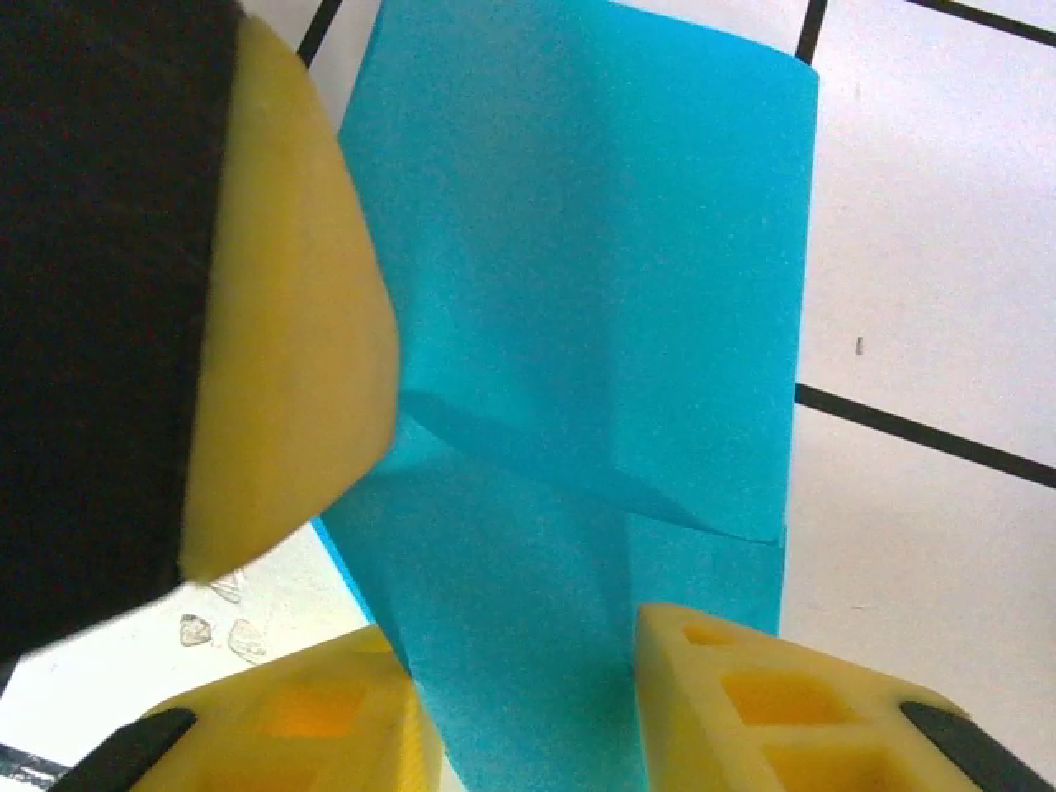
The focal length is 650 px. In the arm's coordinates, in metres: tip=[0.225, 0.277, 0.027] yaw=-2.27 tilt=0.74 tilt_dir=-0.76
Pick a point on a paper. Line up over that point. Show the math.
Paper: at (581, 174)
Where the gripper would land: (536, 634)
Offset right in the image ≈ 0.010 m
Offset up in the image ≈ 0.087 m
Image right, in the arm's axes = (cos(yaw), sin(yaw)) = (cos(-2.27), sin(-2.27)) = (-0.644, -0.765)
Image up, in the arm's axes = (-sin(yaw), cos(yaw)) = (0.765, -0.644)
Move = offset right × image right + offset up × image up = 0.010 × (-0.644, -0.765) + 0.087 × (0.765, -0.644) = (0.060, -0.064) m
Target = tip + move = (0.225, 0.277) + (0.060, -0.064) = (0.285, 0.213) m
Length of the move = √(0.060² + (-0.064)²) = 0.088 m
Lined up already (within 0.02 m)? 0.088 ≥ 0.02, so no
